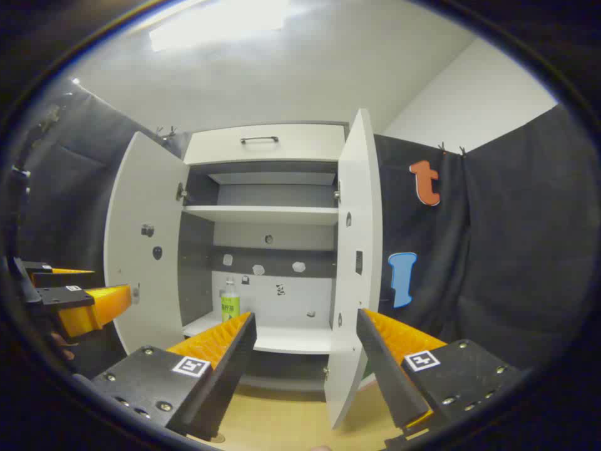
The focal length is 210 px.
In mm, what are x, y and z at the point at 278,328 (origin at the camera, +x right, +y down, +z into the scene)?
(-88, 458, 688)

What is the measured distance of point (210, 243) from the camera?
0.782 meters

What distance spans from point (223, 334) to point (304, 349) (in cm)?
53.2

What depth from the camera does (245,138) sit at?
1.875 feet

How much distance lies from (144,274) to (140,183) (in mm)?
249

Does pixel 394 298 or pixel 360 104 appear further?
pixel 360 104

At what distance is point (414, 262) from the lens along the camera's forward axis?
0.898 meters

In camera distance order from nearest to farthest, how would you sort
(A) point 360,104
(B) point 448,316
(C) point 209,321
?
(C) point 209,321, (B) point 448,316, (A) point 360,104

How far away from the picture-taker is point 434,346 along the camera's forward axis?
7.1cm

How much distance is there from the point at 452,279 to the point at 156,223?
136.7cm

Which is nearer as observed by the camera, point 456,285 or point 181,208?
point 181,208

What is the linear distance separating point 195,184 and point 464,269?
1.422 m

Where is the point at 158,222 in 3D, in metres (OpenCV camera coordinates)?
(-0.375, -0.011, 0.431)

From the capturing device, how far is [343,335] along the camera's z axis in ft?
1.162

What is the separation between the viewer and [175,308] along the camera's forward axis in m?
0.483

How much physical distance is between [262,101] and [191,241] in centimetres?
205.0

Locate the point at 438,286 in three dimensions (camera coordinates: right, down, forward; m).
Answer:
(0.765, 0.379, 0.870)

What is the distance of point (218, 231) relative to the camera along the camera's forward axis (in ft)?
2.718

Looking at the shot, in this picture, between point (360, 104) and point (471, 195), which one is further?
point (360, 104)

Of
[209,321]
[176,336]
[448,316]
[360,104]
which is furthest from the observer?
[360,104]

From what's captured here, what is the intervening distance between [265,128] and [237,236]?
50.4 centimetres

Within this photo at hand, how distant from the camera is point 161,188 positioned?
1.415ft

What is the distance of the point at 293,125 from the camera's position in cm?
58.9
